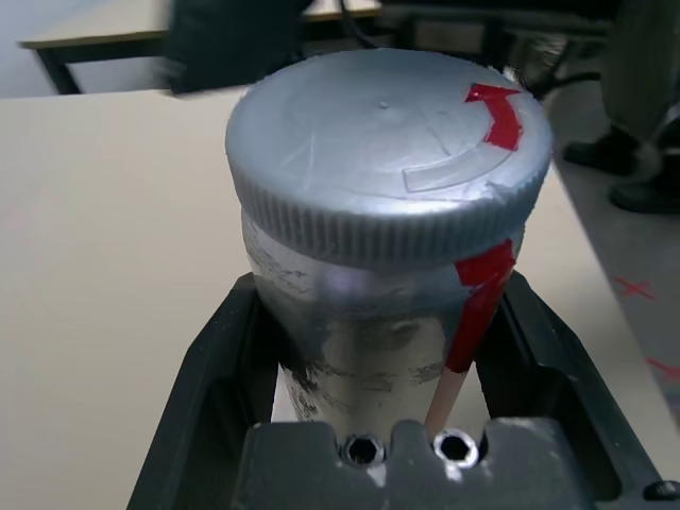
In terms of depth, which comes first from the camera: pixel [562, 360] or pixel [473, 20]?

Pixel [562, 360]

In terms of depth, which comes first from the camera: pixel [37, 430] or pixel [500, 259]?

Pixel [500, 259]

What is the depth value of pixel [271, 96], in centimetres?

8.7 cm

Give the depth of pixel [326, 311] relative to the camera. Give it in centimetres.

8.3 cm

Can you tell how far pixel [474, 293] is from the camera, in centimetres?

8.1 cm

